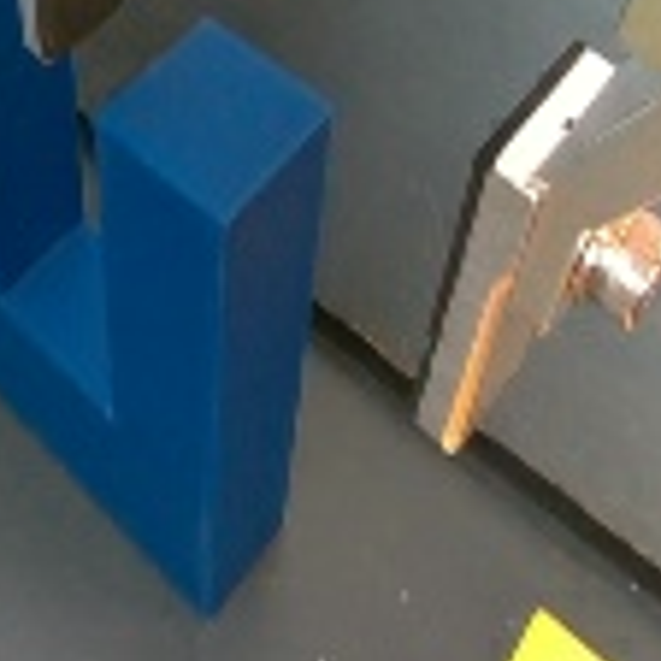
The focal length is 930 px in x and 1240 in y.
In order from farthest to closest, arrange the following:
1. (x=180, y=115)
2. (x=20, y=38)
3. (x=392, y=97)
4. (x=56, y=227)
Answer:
(x=392, y=97), (x=56, y=227), (x=20, y=38), (x=180, y=115)

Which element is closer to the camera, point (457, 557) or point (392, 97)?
point (457, 557)

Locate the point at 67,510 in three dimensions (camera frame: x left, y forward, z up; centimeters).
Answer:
(6.7, 23.0, -3.5)

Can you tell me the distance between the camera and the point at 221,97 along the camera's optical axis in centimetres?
16.2

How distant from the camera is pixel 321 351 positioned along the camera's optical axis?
26.9 centimetres

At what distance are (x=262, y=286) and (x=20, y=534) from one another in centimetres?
9.7

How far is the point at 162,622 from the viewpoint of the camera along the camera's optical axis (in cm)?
21.8

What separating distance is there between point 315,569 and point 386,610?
0.02 metres

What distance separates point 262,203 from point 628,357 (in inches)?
4.75

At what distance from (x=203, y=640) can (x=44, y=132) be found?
9.7 cm

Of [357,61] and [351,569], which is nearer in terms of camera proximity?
[351,569]

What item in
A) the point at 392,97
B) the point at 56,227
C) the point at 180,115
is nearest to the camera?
the point at 180,115

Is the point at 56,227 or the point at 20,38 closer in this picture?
the point at 20,38

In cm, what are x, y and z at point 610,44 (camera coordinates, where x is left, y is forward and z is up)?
(-6.9, 24.5, 5.4)

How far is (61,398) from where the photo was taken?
0.22m

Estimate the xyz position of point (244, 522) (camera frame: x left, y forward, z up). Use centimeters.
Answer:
(2.0, 21.3, -3.3)

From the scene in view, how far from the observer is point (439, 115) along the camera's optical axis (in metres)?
0.26

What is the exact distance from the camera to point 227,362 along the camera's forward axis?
16.9 centimetres

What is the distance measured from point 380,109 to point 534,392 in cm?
7.1

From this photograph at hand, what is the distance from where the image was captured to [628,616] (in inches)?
9.41

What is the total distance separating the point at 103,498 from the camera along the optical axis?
0.23m

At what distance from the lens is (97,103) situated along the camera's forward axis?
291 mm

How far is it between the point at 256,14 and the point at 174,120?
0.12 m
